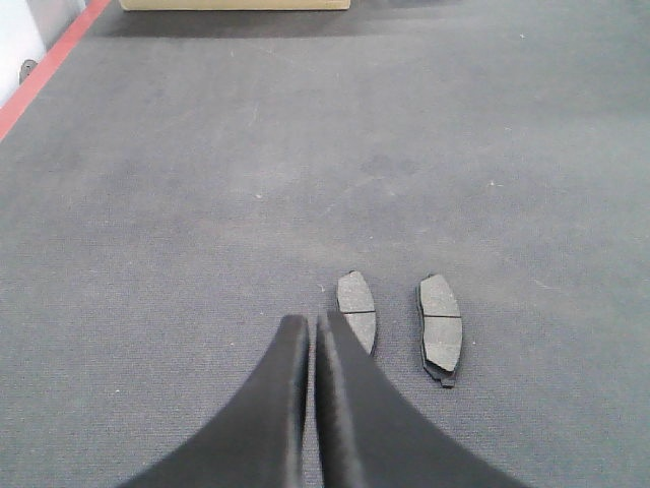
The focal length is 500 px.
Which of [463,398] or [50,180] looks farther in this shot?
[50,180]

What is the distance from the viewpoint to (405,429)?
73 mm

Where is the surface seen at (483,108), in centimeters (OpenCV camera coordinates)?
(24.1, -15.9, 70.5)

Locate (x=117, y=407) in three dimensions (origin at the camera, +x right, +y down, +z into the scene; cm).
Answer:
(-15.7, 15.0, 40.4)

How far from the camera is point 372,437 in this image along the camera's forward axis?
0.071 metres

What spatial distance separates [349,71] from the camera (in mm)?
797

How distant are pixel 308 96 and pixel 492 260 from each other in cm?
38.4

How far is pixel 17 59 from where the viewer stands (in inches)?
33.44

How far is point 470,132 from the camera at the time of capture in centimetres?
66.4

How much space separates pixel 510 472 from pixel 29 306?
0.439m

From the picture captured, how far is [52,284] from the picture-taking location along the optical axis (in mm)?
497

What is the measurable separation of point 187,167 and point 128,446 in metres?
0.346

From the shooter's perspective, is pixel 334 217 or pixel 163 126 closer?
pixel 334 217

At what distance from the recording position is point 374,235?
53.3 centimetres

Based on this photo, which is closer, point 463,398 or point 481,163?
point 463,398

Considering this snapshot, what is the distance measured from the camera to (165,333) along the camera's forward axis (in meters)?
0.452

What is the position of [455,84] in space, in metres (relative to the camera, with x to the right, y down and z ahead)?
(0.215, -0.206, 0.756)

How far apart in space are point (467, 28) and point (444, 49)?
3.68 inches

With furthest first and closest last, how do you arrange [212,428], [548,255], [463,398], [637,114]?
[637,114] > [548,255] > [463,398] > [212,428]

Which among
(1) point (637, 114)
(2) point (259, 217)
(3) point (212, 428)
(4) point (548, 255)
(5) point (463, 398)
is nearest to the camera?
(3) point (212, 428)

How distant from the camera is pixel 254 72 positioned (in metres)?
0.805

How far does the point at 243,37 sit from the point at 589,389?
2.517 ft

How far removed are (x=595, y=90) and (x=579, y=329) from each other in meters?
0.442
